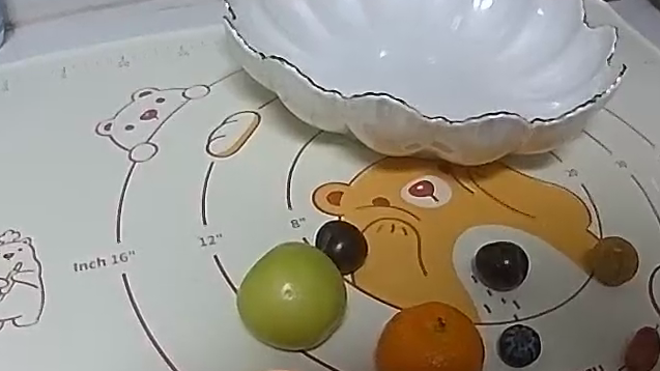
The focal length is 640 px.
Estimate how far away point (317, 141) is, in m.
0.408
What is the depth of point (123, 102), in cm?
44.8
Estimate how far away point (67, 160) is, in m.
0.402
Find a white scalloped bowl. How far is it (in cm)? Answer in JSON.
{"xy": [415, 55], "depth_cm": 48.4}
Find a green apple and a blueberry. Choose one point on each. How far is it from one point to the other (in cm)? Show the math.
Green apple: pixel (289, 298), depth ≈ 26.9 cm
Blueberry: pixel (519, 345), depth ≈ 27.7 cm
Gap across the image ≈ 11.1 cm
Depth gap = 27.7 - 26.9 = 0.8 cm
Straight-line distance = √(gap across the image² + depth gap²) = √(11.1² + 0.8²) = 11.1 cm
